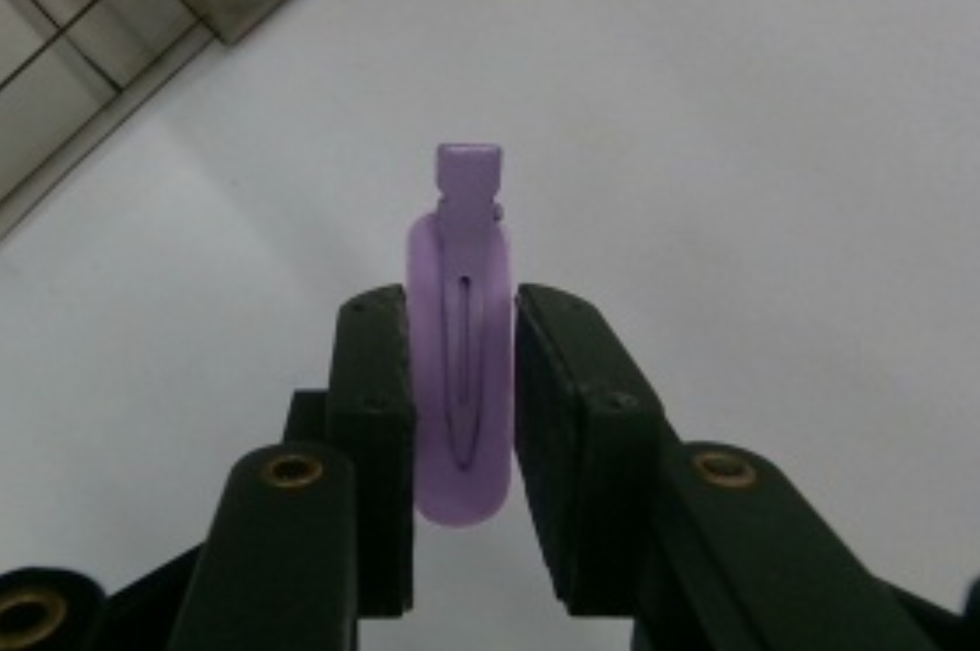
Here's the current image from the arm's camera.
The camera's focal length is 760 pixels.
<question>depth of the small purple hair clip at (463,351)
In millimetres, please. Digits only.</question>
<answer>95</answer>
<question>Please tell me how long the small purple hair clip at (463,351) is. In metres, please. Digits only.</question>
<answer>0.05</answer>
